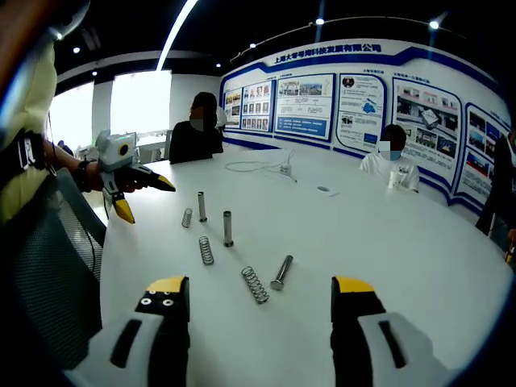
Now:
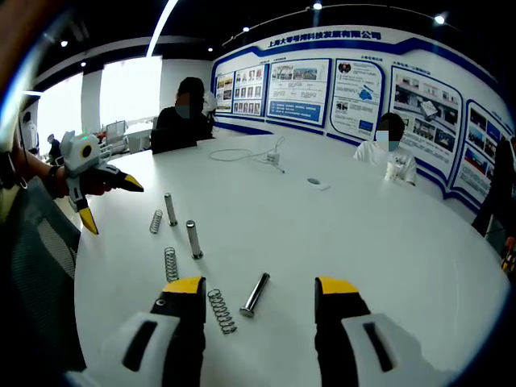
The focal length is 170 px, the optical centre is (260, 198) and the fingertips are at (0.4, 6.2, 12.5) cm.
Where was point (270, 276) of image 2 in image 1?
[293, 258]
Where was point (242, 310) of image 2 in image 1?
[273, 283]
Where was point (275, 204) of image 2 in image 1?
[291, 206]
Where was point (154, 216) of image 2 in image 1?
[184, 213]
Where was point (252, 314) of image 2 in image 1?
[282, 286]
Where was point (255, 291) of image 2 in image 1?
[284, 268]
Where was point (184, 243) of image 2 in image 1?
[215, 235]
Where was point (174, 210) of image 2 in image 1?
[205, 207]
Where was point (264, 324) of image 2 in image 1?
[292, 295]
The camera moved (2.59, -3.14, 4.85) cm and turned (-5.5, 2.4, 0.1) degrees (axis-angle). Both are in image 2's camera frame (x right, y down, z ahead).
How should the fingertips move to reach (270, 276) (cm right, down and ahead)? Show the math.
Match in image 1: (293, 258)
Lens distortion: small
Corrected for the turn = (293, 258) rotated by (5.5, -2.4, -0.1) degrees = (285, 240)
Parallax in y = 240 − 276 = -36 px
Pixels from centre = 240 − 198 = 42 px
Depth = (focal length × move down − pixels from centre × move ahead) / parallax = (170 × (-3.14) − 42 × 4.85) / (-36) = (-533.8 − 203.7) / (-36) = -737.5 / (-36) = 20.5 cm
Right of the camera ≈ 1.3 cm
Down from the camera ≈ 10.1 cm
From the fingertips = (right, down, depth) − fingertips = (1.3, 10.1, 20.5) − (0.4, 6.2, 12.5) = (0.9, 3.9, 8.0) cm
Would the fingertips close on that exact spot? no
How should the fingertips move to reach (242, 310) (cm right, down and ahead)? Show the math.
Match in image 1: (273, 283)
Lens distortion: too large to triangulate
Depth ≈ 14.5 cm
Right of the camera ≈ -1.9 cm
Down from the camera ≈ 11.4 cm
From the fingertips = (right, down, depth) − fingertips = (-1.9, 11.4, 14.5) − (0.4, 6.2, 12.5) = (-2.3, 5.2, 2.0) cm
Would the fingertips close on that exact spot? no
